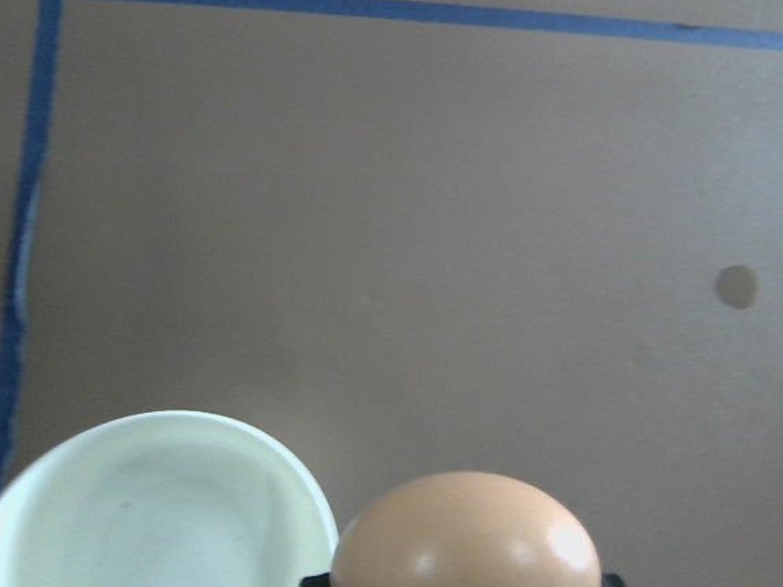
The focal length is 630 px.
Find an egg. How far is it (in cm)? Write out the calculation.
Location: (462, 529)
Edges: (346, 529), (584, 529)
Span in the image = 584 - 346 = 238 px
Actual span ~ 5.6 cm
Depth = focal length * actual span / span in the image = 630 * 5.6 / 238 = 14.8 cm
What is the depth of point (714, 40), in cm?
33.1
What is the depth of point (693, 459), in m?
0.30
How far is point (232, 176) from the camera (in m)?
0.28
